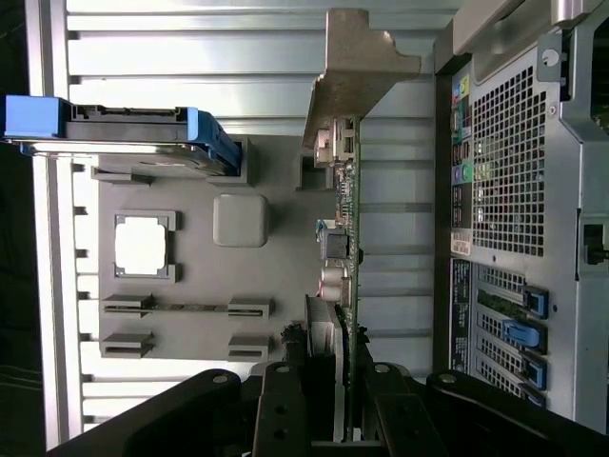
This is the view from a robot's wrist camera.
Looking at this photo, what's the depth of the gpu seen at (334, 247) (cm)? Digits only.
13.7

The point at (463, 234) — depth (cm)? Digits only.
30.7

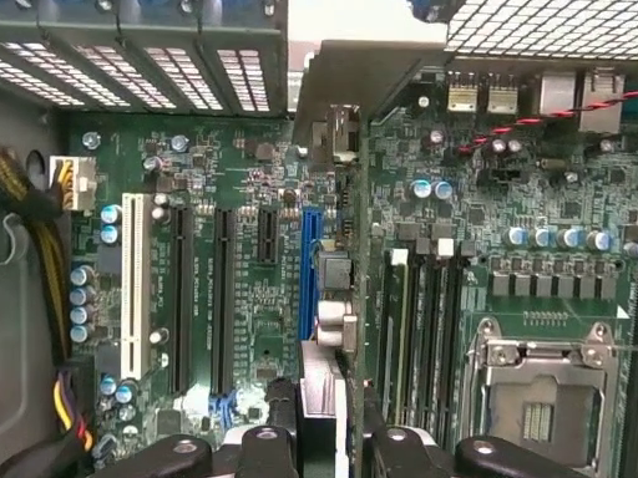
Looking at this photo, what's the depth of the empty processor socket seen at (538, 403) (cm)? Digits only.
24.1

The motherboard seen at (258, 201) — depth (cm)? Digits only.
23.2

